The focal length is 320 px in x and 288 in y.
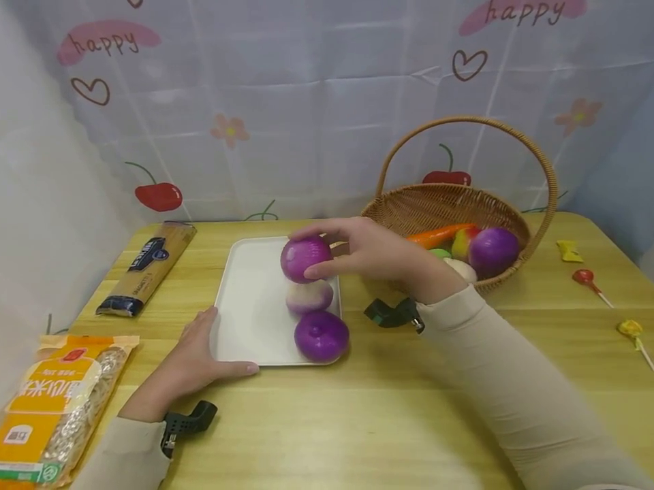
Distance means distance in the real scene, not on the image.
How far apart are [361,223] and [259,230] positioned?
410mm

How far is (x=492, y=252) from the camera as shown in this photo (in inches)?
19.93

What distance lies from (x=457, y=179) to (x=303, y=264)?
432 mm

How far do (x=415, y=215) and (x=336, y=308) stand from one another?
0.871 ft

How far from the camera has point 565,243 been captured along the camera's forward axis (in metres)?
0.65

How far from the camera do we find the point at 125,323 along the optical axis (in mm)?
547

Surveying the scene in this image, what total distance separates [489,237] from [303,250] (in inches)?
11.34

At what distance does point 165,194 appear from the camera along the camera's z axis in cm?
69.7

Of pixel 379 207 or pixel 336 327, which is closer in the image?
pixel 336 327

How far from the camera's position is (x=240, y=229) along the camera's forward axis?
29.25 inches

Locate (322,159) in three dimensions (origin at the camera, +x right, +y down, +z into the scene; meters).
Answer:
(-0.009, -0.190, 0.650)

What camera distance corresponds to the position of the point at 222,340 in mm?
517

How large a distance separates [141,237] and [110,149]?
0.21 m

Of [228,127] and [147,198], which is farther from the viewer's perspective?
[147,198]

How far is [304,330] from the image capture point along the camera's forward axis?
18.34 inches

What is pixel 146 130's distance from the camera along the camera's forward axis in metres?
0.59

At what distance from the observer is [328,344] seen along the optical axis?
0.46m

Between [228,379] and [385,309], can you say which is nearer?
[385,309]

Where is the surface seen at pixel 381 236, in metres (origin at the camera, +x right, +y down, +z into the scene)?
(0.060, -0.011, 0.368)

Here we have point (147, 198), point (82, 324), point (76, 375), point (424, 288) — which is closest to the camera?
point (424, 288)

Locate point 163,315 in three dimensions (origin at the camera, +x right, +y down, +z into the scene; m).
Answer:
(-0.290, 0.139, 0.564)

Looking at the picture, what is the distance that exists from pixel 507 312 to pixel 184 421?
51.1 centimetres

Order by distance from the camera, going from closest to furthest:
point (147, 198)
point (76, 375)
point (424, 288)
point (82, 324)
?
point (424, 288)
point (76, 375)
point (82, 324)
point (147, 198)
